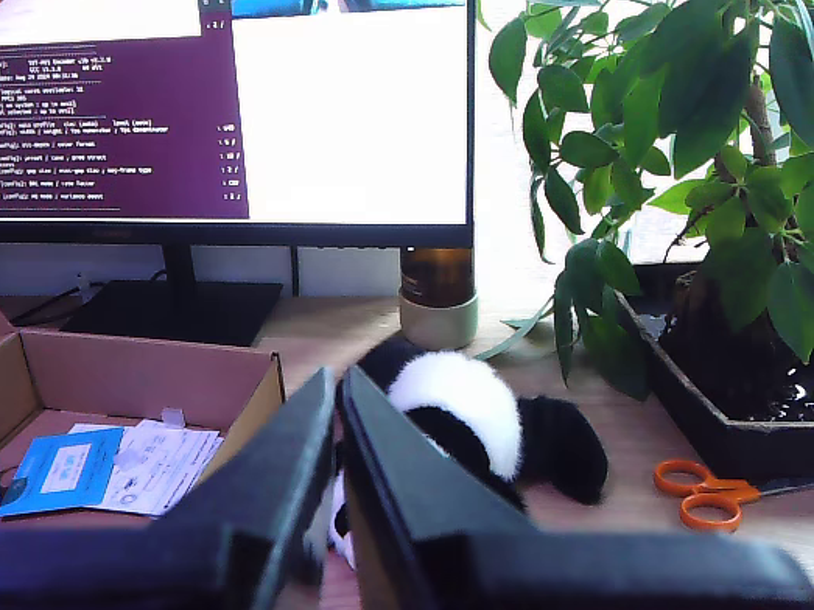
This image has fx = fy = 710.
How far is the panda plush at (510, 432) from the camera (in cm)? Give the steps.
True size ~ 16.3 cm
Endpoints: (380, 346), (601, 493)
Size in the image = sqrt((601 - 380)**2 + (493 - 346)**2) = 265 px
Distance = focal length * true size / size in the image = 710 * 16.3 / 265 = 43.7 cm
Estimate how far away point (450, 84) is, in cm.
46.6
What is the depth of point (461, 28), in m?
0.457
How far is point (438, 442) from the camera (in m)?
0.383
